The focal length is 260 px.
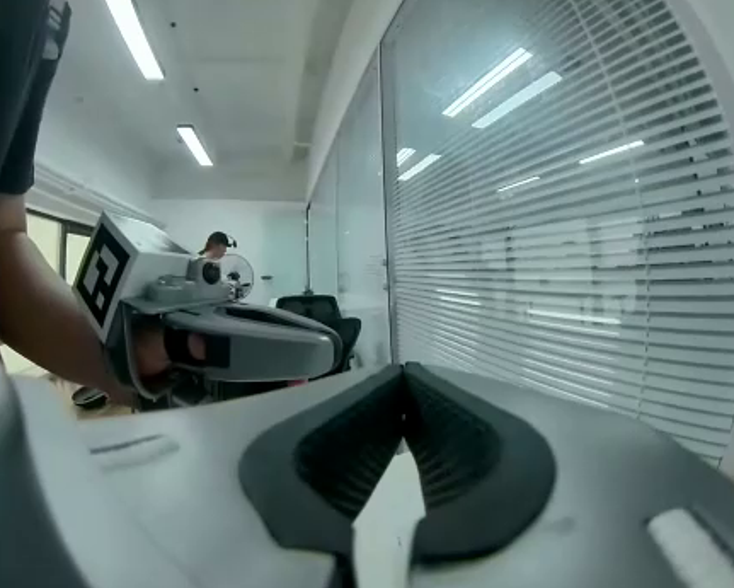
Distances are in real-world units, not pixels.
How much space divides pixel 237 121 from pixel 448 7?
3.870 metres

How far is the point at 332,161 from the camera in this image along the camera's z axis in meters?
2.260

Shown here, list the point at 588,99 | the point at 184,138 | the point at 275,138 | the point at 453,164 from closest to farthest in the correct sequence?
the point at 588,99 < the point at 453,164 < the point at 184,138 < the point at 275,138

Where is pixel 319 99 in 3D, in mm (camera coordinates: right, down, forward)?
(-754, -2630, 2938)

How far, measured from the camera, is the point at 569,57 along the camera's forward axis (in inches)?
10.53

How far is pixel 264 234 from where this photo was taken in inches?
186.63

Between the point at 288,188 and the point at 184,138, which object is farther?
the point at 288,188

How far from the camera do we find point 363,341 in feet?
5.339

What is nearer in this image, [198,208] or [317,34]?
[317,34]

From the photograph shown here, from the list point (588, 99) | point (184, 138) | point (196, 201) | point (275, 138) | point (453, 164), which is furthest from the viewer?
point (196, 201)

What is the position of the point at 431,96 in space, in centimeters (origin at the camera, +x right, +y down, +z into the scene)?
(21.2, -68.2, 70.8)

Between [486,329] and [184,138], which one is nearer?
[486,329]

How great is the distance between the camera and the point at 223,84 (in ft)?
7.802

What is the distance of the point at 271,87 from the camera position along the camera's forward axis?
2552mm

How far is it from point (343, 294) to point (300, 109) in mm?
2928

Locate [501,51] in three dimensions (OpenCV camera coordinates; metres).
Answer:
(0.322, -0.588, 0.403)

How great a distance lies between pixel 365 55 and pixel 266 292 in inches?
171.11

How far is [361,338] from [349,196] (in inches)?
37.45

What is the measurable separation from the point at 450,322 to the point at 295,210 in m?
4.693

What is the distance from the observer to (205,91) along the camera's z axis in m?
2.434

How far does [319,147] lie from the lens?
3019 millimetres

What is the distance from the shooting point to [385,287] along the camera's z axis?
1167mm

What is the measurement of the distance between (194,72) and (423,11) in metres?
3.018
